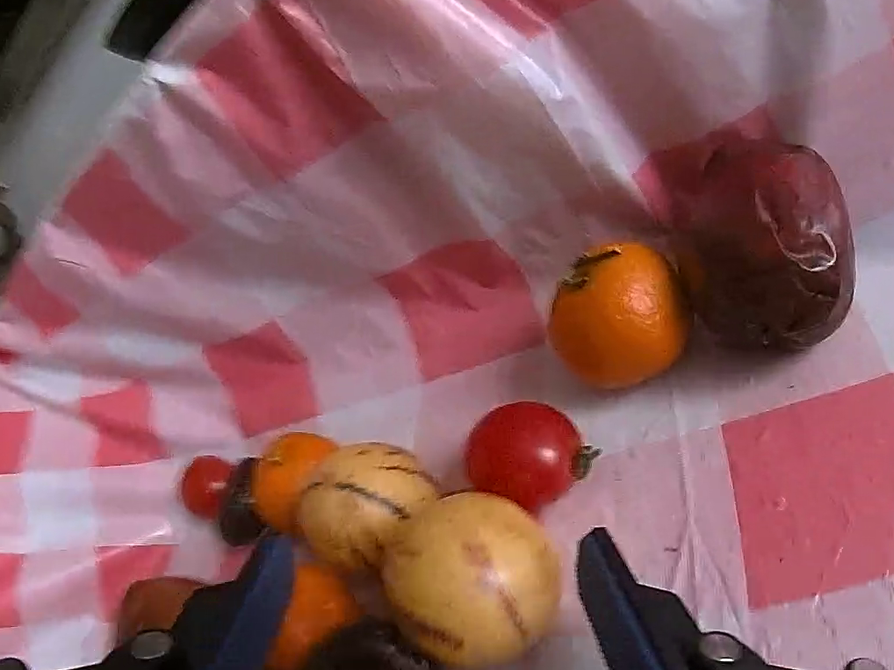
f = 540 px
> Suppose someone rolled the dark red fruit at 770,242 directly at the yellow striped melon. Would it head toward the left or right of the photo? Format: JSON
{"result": "left"}
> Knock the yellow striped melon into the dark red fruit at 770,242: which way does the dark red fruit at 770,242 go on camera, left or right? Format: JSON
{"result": "right"}
